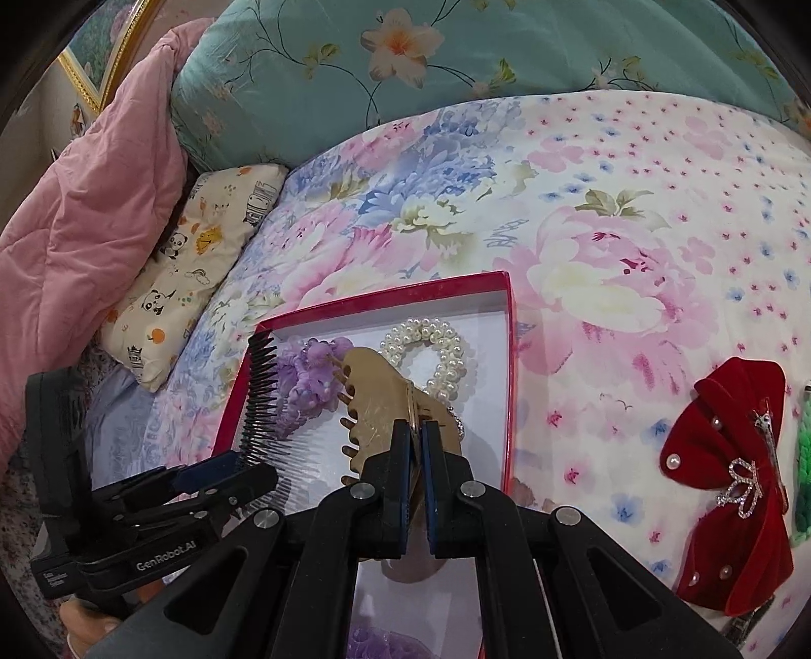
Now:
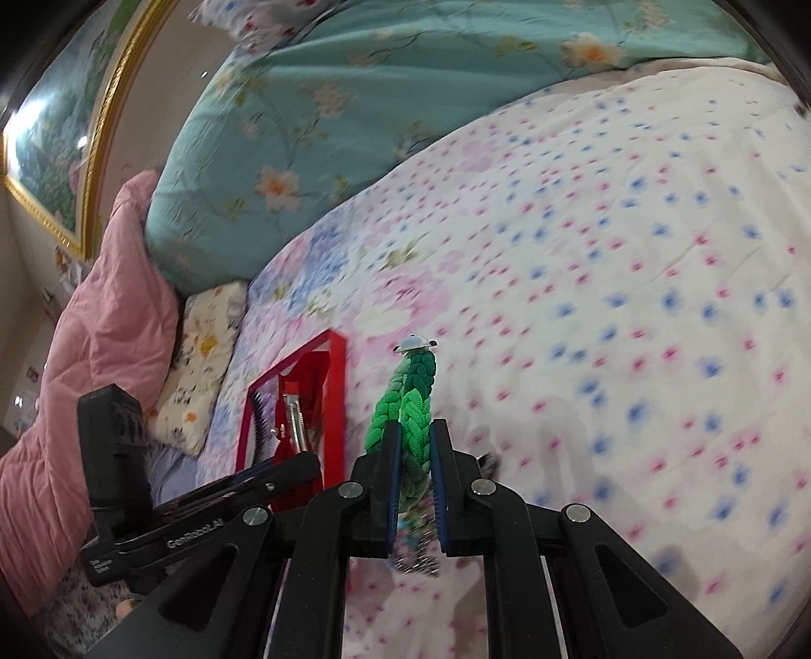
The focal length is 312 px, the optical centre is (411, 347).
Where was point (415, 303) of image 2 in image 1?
[663, 295]
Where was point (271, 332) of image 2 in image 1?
[316, 240]
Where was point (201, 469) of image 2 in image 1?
[155, 417]
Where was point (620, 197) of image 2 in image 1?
out of view
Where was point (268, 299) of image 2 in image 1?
[317, 195]
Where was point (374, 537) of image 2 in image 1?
on the gripper
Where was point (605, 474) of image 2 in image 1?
out of view
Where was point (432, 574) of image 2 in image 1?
out of view
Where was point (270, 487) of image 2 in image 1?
moved
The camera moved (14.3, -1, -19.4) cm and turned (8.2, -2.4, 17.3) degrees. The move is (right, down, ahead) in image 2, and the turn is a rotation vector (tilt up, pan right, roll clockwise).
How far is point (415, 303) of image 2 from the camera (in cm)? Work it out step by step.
Same point in image 1: (663, 295)
Lens distortion: too large to triangulate
Depth by eye ≈ 33.6 cm
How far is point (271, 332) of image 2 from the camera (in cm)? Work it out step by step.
Same point in image 1: (316, 240)
Lens distortion: too large to triangulate
Depth by eye ≈ 54.5 cm
